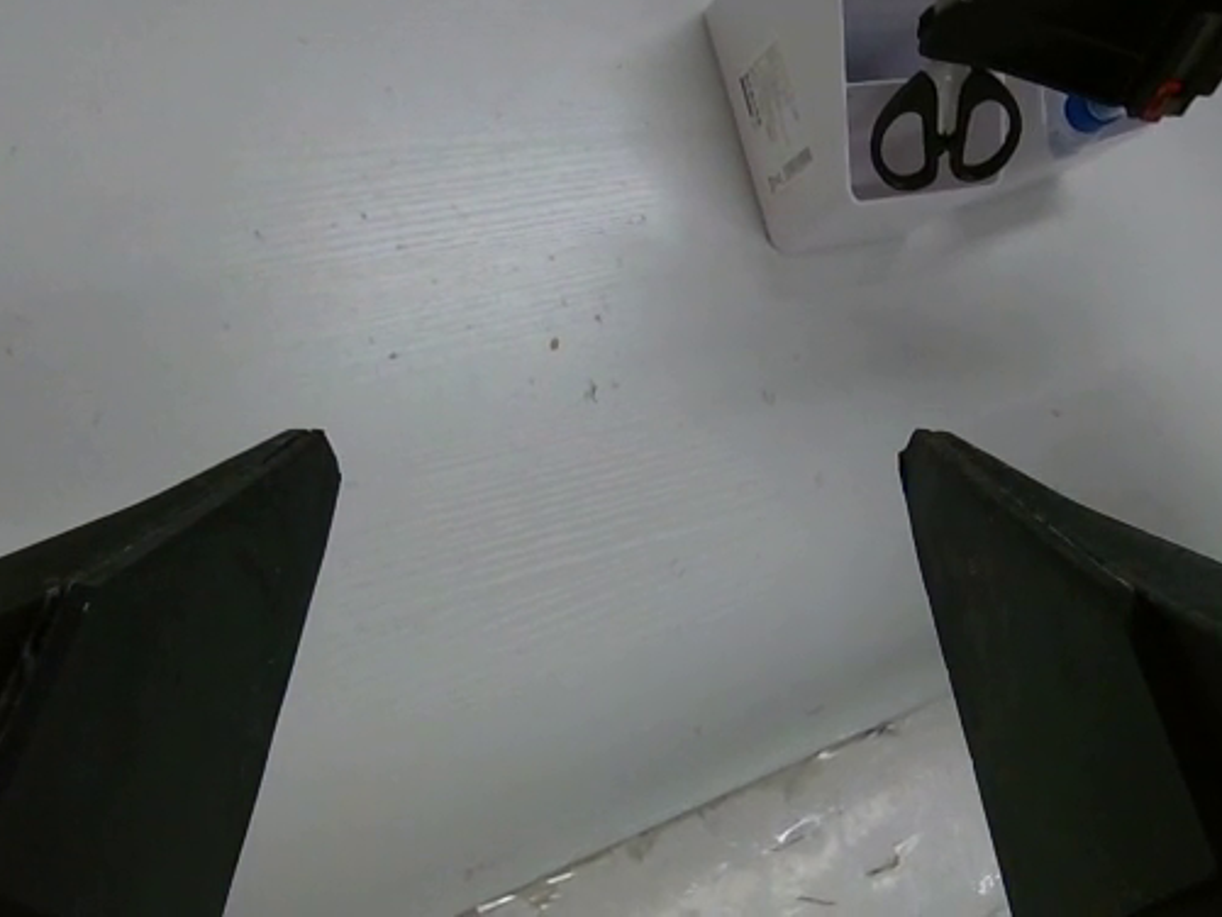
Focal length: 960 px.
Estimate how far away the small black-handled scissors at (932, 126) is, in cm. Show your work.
Actual span ≈ 6.2 cm
Edges: (874, 126), (1020, 126)
Span in pixels = 1020 − 874 = 146 px
Depth = focal length × actual span ÷ span in pixels = 960 × 6.2 ÷ 146 = 40.8 cm
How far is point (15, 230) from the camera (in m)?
0.355
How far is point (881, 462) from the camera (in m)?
0.478
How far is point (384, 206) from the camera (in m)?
0.413
